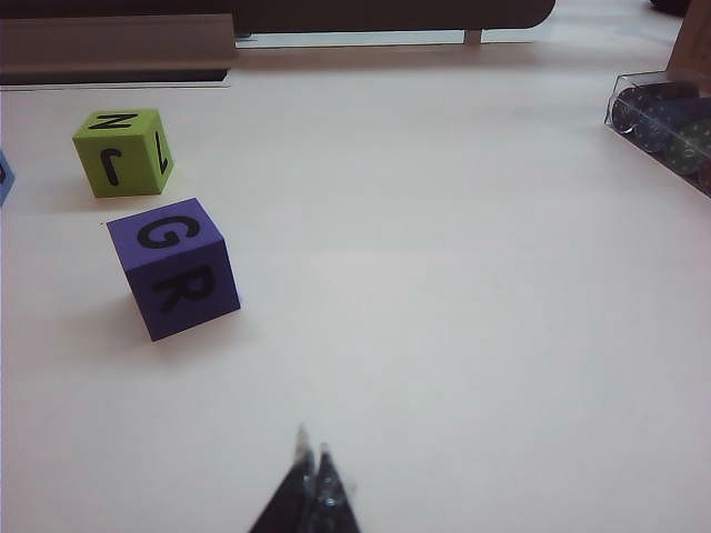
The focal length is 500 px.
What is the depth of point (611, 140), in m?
0.456
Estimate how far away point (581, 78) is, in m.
0.584
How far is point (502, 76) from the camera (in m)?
0.596
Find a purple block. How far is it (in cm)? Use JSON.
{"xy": [173, 268], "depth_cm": 25.5}
